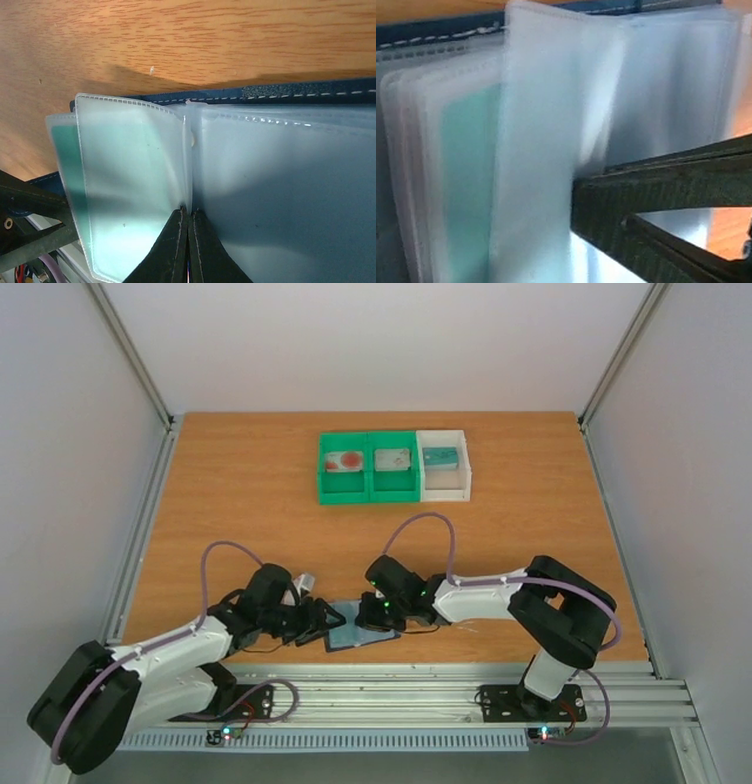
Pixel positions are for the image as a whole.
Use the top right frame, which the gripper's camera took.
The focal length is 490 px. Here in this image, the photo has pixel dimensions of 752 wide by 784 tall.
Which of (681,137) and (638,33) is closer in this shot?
(638,33)

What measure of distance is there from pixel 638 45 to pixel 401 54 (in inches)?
2.72

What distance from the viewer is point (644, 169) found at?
0.129 metres

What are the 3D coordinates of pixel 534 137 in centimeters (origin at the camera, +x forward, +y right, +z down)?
(10.8, -0.7, -0.1)

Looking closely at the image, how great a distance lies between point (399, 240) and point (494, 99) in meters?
0.032

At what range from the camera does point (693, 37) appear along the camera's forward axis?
0.155 meters

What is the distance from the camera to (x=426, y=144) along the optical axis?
80mm

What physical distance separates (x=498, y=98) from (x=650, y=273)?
0.065 metres

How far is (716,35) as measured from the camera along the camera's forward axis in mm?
163

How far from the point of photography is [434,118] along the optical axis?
81mm

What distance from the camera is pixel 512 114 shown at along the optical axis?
0.099 meters

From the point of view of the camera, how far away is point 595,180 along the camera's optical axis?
5.01 inches

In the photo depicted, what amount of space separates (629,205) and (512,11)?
0.185 feet

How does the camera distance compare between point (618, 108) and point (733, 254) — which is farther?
point (733, 254)

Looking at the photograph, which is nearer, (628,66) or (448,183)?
(448,183)

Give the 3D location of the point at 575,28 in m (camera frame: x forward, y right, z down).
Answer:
(0.112, 0.002, -0.025)

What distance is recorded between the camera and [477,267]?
3.91 inches
